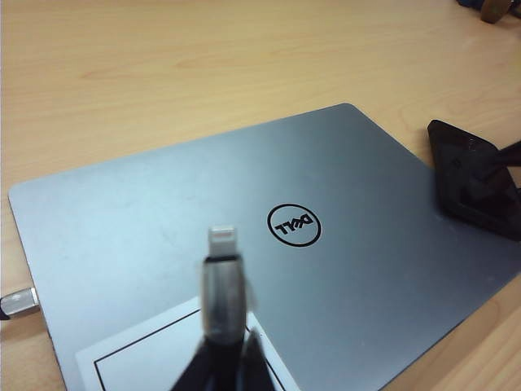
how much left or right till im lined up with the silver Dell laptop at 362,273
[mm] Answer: I'd say 73 millimetres to the right.
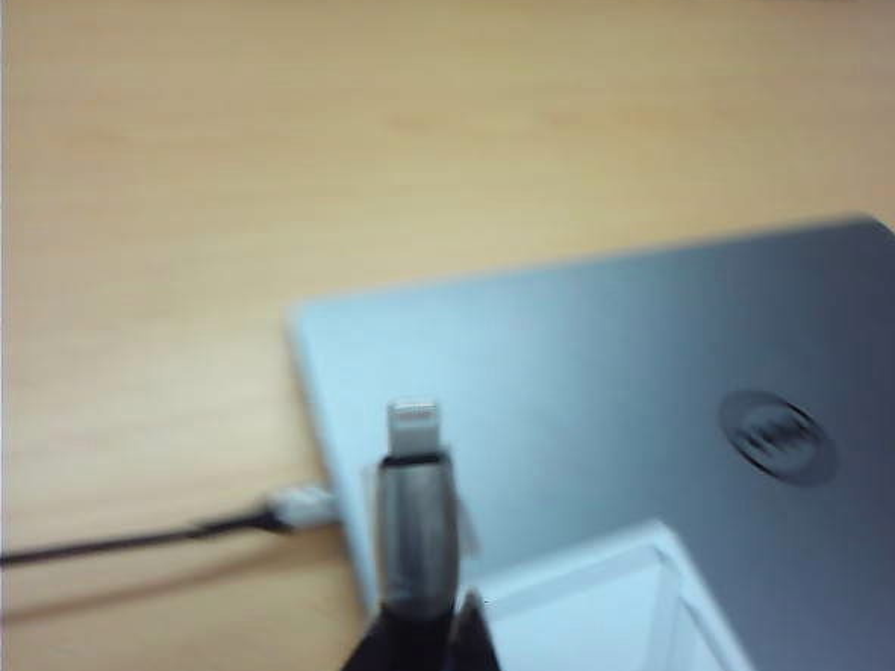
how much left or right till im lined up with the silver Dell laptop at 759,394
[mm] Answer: I'd say 114 millimetres to the right.
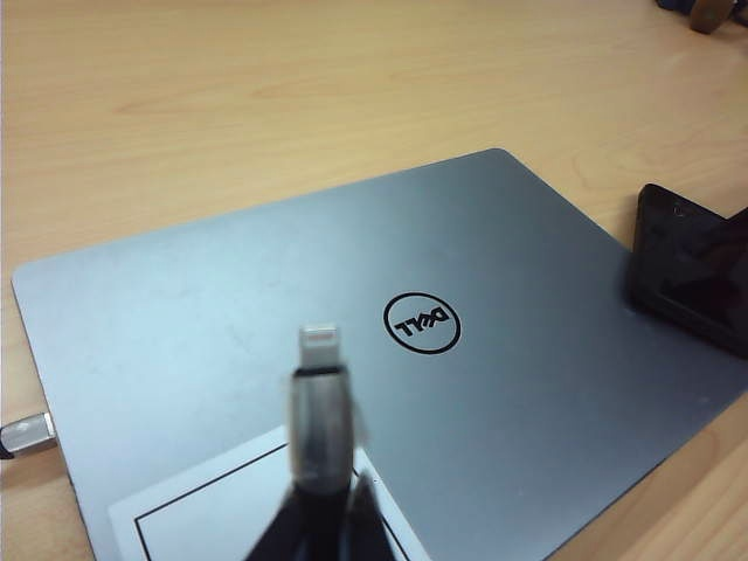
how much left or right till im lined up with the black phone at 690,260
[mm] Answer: I'd say 200 millimetres to the right.
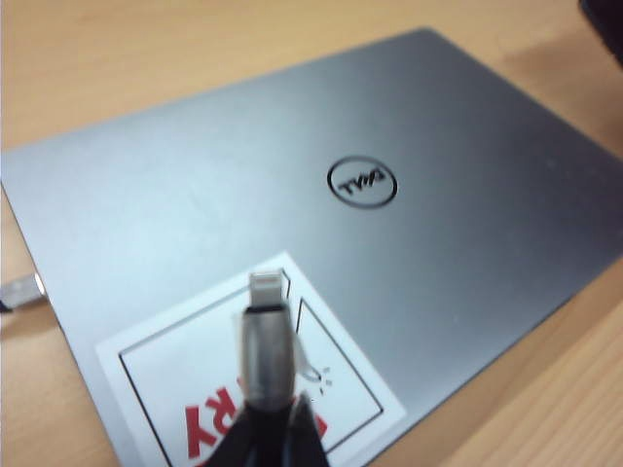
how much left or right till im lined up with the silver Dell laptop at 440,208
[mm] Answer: I'd say 74 millimetres to the right.
